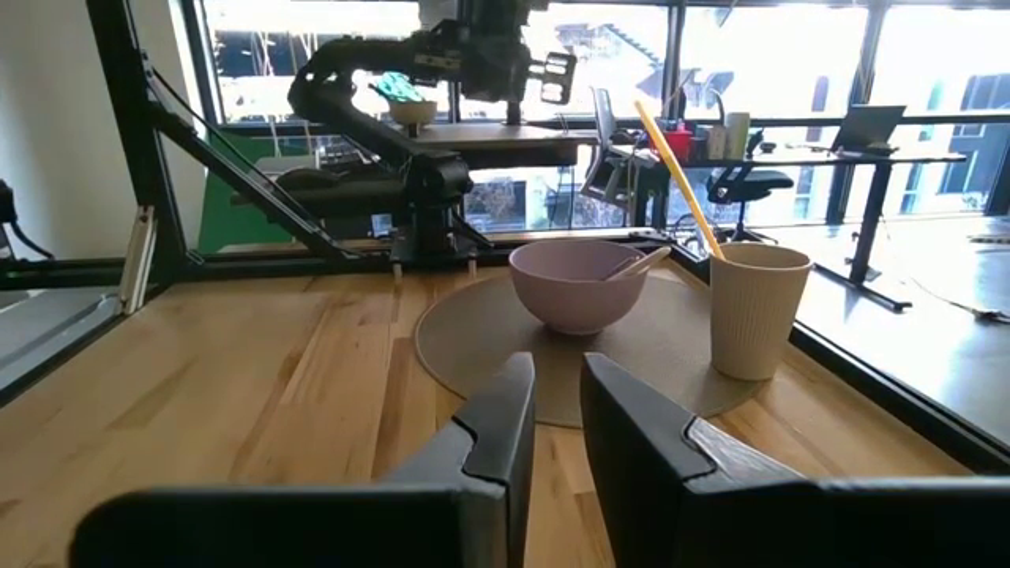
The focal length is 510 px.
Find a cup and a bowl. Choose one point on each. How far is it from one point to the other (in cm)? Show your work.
Cup: at (763, 270), depth ~ 41.5 cm
Bowl: at (573, 298), depth ~ 48.6 cm
Gap in the image plane ~ 14.8 cm
Depth gap = 48.6 - 41.5 = 7.1 cm
Total distance = sqrt(gap in the image plane**2 + depth gap**2) = sqrt(14.8**2 + 7.1**2) = 16.4 cm
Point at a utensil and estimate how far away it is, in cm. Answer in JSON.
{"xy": [639, 265], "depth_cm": 50.0}
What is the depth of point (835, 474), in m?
0.334
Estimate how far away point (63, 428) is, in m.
0.390
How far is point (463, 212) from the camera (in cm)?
76.8
